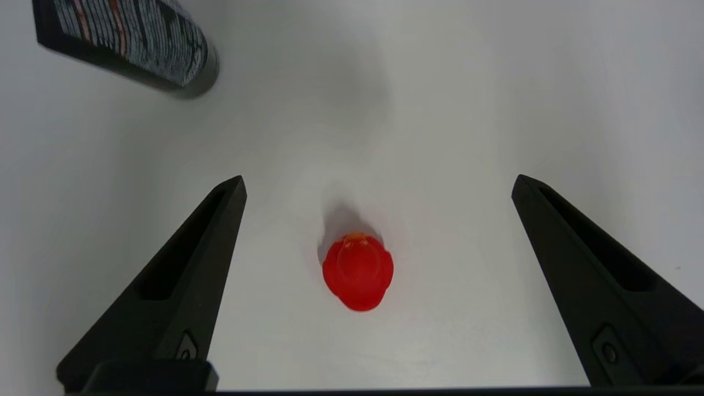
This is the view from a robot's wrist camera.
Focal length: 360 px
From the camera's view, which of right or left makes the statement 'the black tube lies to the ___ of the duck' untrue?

Right

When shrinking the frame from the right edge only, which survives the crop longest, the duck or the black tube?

The black tube

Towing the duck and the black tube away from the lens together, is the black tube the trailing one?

Yes

